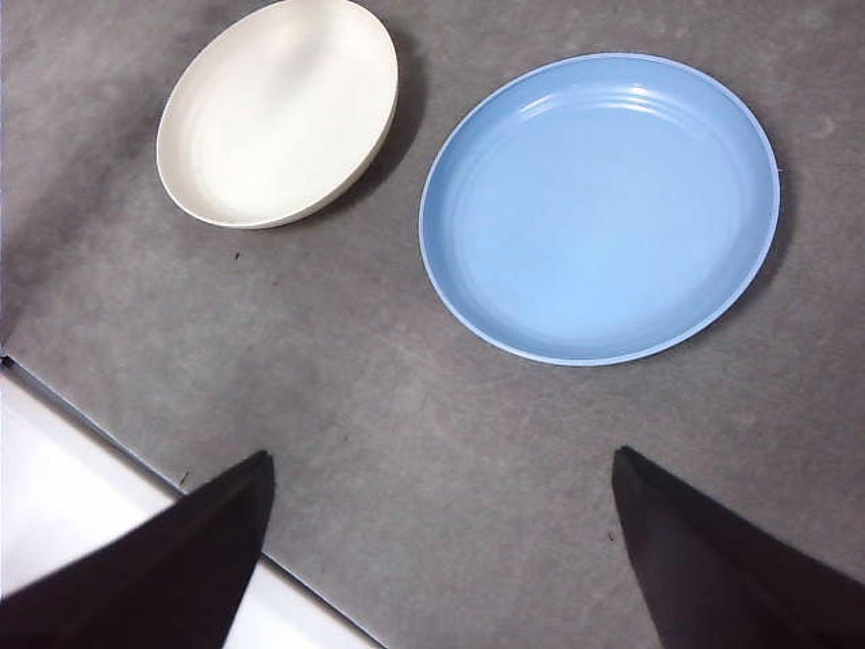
Ignore everything else; how wide is the blue plate at (599, 203)? Answer in a sentence.
The blue plate at (599, 203) measures 7.8 inches across.
From the camera, how far is the white plate at (277, 115)? Answer in a sentence.
The white plate at (277, 115) is at a depth of 18.7 inches.
